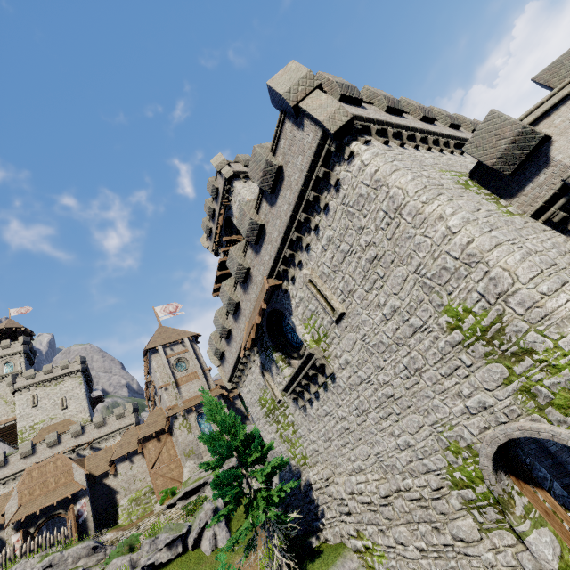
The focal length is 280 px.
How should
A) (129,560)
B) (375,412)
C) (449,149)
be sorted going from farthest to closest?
(129,560) → (449,149) → (375,412)

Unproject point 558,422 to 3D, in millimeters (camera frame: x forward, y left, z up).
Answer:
(6598, -6340, -3185)

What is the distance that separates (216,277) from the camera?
30500 millimetres

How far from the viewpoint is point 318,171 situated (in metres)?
10.7

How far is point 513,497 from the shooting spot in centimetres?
786

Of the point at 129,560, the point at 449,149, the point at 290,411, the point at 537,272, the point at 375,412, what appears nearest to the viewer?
the point at 537,272

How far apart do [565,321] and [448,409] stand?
13.3ft

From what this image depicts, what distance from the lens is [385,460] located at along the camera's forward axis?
11.3 metres

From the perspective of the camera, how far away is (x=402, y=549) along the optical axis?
34.7 feet

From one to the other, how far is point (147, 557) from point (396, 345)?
21.9 m

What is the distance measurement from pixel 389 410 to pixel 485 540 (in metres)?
4.21

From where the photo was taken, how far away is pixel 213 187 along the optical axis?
2952 centimetres

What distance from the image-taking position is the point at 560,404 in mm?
6508

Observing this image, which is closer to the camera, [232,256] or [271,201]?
[271,201]

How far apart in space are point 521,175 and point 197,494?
33400mm

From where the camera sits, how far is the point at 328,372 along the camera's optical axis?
41.5ft

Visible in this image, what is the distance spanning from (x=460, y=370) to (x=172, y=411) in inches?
1257

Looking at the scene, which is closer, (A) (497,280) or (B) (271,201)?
(A) (497,280)

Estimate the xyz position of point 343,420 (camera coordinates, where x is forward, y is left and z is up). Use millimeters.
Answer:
(12875, -2635, -6136)

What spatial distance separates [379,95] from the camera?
12977mm

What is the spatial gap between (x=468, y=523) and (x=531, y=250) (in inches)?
330

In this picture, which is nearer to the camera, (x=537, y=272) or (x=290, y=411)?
(x=537, y=272)

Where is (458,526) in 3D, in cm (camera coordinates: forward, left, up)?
(891, -542, -756)
